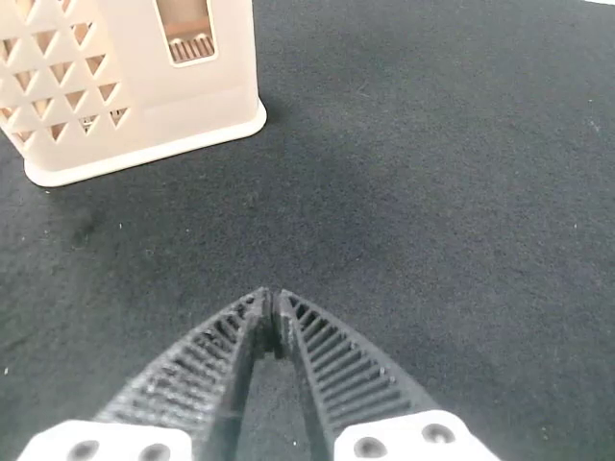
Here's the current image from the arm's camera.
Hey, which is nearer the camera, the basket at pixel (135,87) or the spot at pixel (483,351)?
The spot at pixel (483,351).
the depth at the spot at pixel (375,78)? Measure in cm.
Approx. 33.2 centimetres.
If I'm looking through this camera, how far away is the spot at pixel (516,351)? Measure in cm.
Approx. 20.6 centimetres.
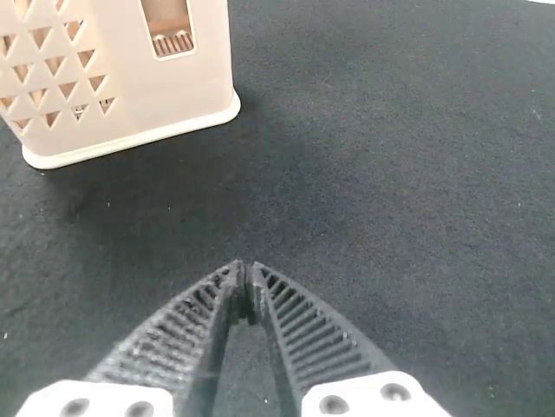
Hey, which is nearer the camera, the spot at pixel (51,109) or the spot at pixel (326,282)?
The spot at pixel (326,282).
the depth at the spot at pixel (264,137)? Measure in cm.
Approx. 26.8 centimetres.
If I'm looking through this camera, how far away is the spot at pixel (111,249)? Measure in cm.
Approx. 22.3 centimetres.
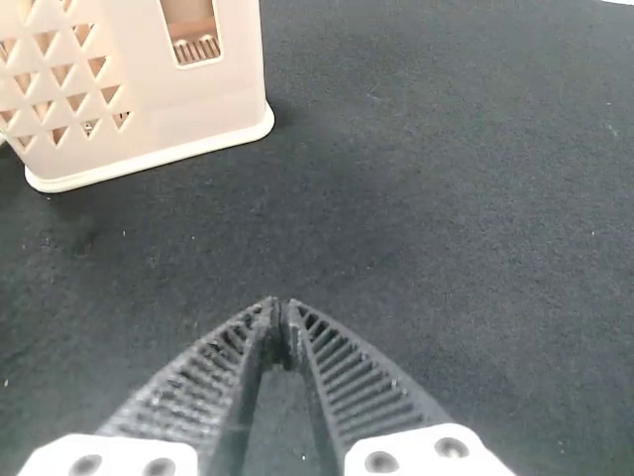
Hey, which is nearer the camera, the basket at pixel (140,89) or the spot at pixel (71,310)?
The spot at pixel (71,310).
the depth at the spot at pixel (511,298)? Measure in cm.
Approx. 22.6 centimetres.
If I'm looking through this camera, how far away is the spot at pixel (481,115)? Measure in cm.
Approx. 31.2 centimetres.
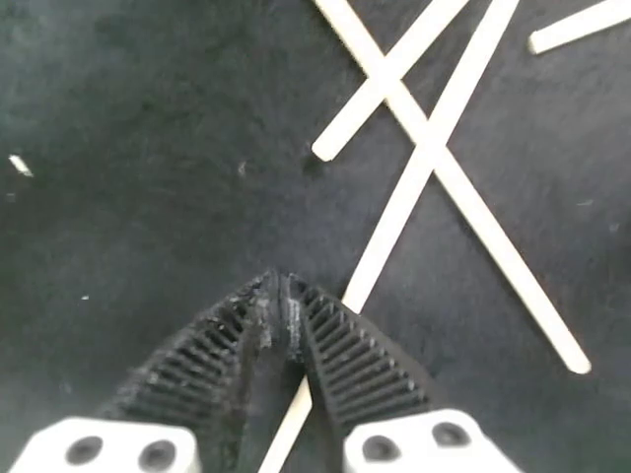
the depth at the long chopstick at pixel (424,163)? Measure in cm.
Approx. 11.4 centimetres.
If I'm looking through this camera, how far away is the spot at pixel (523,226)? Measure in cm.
Approx. 12.0 centimetres.
